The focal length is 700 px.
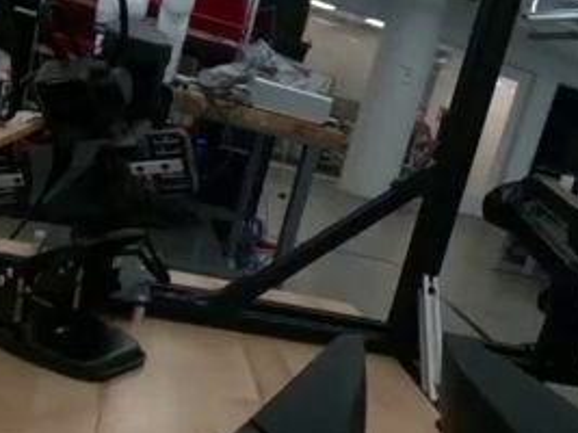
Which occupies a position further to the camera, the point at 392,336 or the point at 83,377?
the point at 392,336

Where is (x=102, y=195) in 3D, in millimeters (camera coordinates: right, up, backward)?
(-143, 15, -562)

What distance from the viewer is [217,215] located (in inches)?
139.01

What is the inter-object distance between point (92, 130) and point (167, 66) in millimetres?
107

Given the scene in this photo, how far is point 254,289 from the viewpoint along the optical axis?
0.79m

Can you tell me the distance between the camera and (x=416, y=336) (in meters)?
0.82

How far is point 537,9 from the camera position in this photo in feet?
17.23

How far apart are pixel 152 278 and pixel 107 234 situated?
6.53 inches

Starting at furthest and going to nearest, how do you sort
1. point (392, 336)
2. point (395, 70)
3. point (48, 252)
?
1. point (395, 70)
2. point (392, 336)
3. point (48, 252)

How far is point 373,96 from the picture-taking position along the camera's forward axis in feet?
17.45

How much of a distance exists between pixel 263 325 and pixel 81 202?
1.041 feet

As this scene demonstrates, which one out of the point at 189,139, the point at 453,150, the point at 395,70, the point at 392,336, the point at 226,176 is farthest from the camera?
the point at 395,70

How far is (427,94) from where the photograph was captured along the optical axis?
5311 mm

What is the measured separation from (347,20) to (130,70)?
480.9 cm

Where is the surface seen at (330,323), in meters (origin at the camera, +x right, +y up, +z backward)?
(0.051, -0.129, -0.839)

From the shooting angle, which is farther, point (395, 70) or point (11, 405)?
point (395, 70)

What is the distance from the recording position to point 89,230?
2.091ft

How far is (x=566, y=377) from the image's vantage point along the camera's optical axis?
866 millimetres

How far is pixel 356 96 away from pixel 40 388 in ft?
16.05

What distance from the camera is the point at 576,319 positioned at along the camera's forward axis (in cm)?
82.1

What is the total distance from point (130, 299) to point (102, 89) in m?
0.25

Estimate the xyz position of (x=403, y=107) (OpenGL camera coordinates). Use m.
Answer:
(0.880, 0.824, -5.315)
